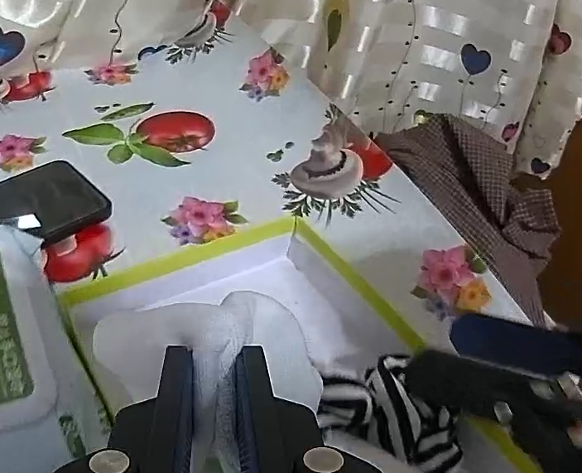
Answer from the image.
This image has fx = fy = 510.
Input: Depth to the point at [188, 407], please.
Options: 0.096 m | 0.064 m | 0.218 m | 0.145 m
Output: 0.096 m
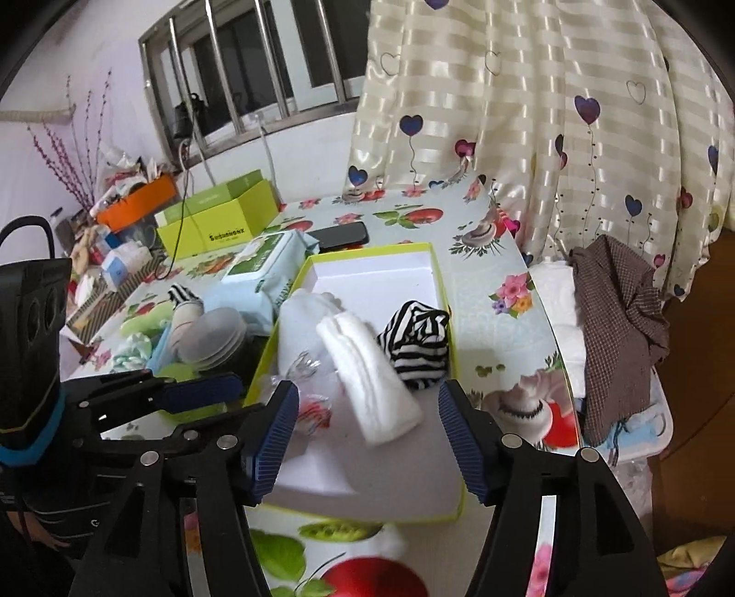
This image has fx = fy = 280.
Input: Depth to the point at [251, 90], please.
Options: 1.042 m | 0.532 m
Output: 0.532 m
